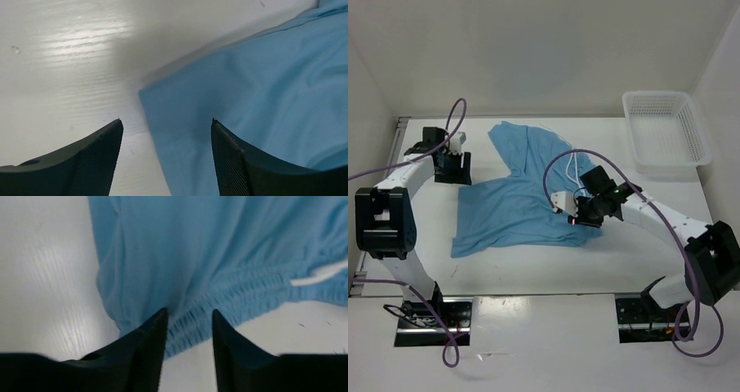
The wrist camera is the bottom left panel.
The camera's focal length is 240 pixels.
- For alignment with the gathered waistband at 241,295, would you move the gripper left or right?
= right
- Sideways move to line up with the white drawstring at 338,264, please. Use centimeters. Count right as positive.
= +13.3
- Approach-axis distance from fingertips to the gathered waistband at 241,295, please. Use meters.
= 0.037
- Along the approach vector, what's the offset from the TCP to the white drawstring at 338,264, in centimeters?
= 7.1
